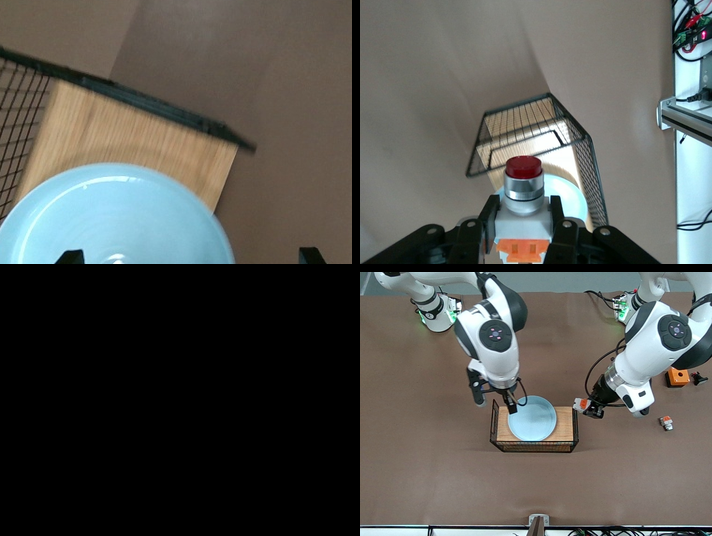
Does the plate seen at (116, 262) lie on the left-hand or right-hand side of the gripper? Left.
How much further along its pointing direction must the tool tip go to reach the level of the plate seen at (116, 262)? Round it. 10 cm.
